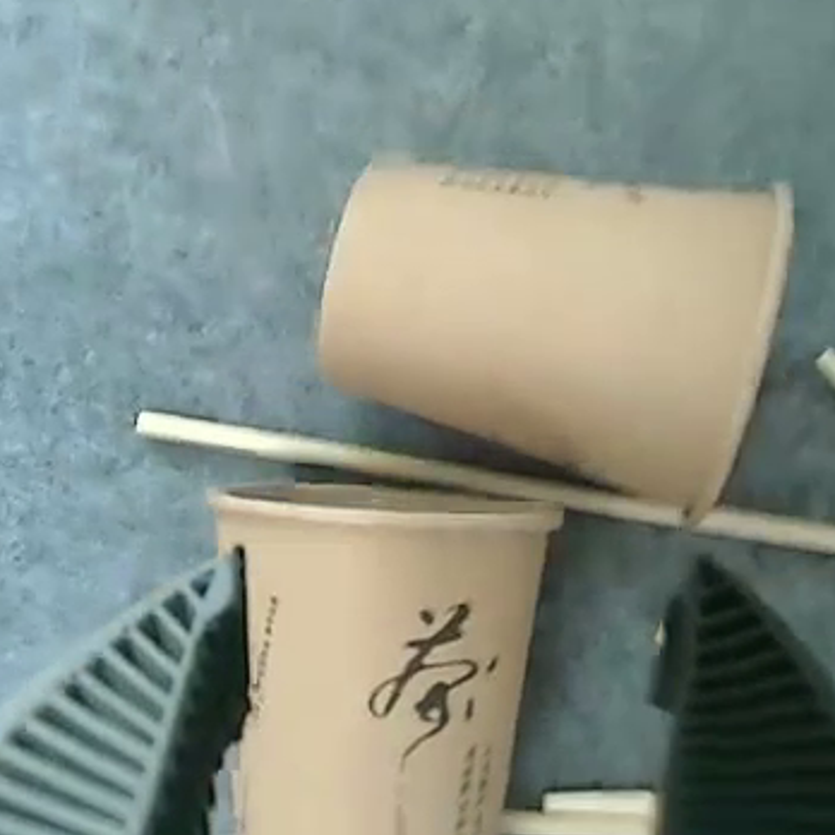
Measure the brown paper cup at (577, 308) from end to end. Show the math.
Physical span ≈ 8.5 cm
Edges: (334, 248), (767, 356)
Apparent span = √((767 − 334)² + (356 − 248)²) = 446 px
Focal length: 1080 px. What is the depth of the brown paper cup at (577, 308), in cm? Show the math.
Distance from the camera = focal length × physical span / apparent span = 1080 × 8.5 / 446 = 20.6 cm
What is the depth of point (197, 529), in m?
0.262
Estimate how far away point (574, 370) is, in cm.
20.3
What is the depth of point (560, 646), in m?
0.253
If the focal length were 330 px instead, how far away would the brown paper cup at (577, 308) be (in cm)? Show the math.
Distance from the camera = focal length × physical span / apparent span = 330 × 8.5 / 446 = 6.3 cm
